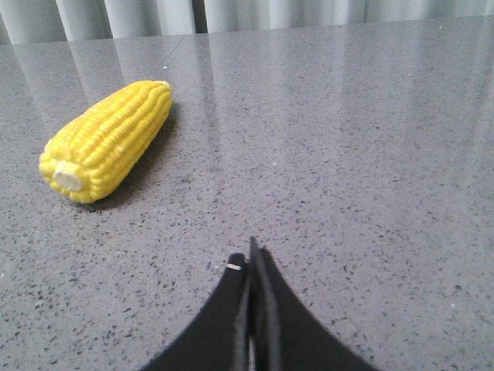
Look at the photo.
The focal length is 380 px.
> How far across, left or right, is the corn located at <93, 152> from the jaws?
It's 9.6 cm left.
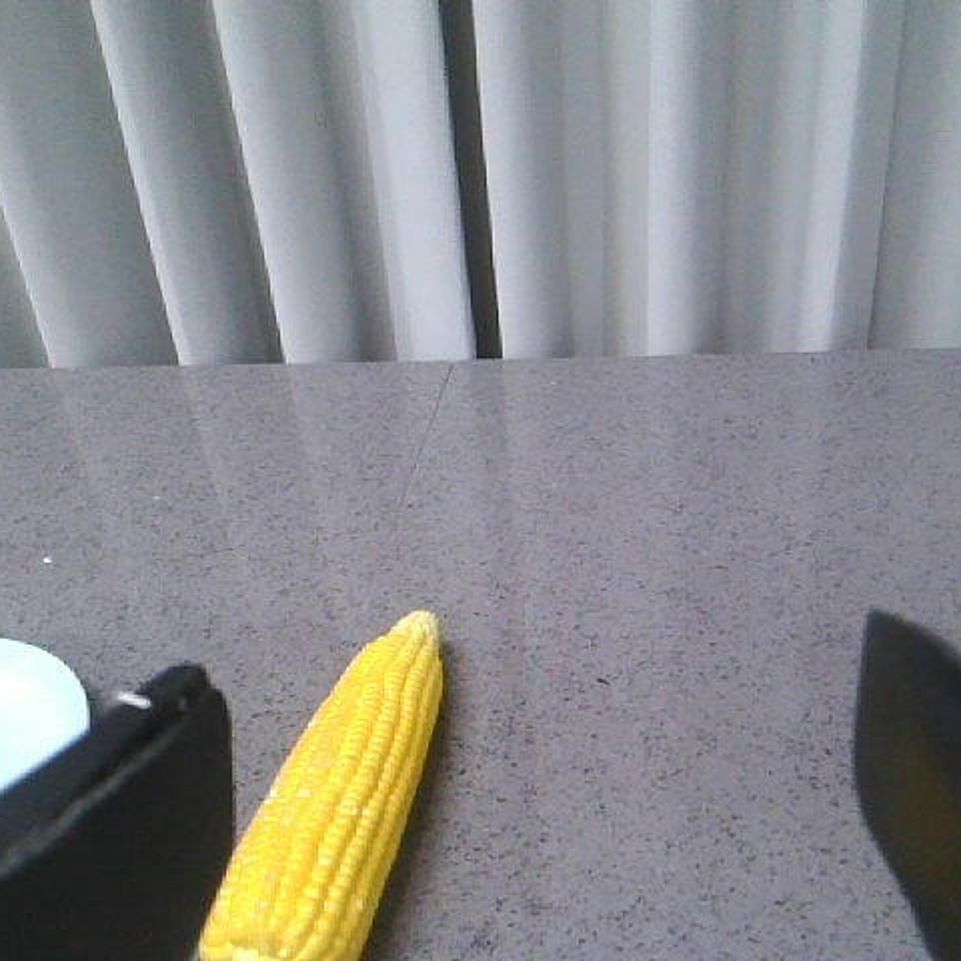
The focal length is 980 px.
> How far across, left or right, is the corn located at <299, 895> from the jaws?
It's 7.6 cm left.
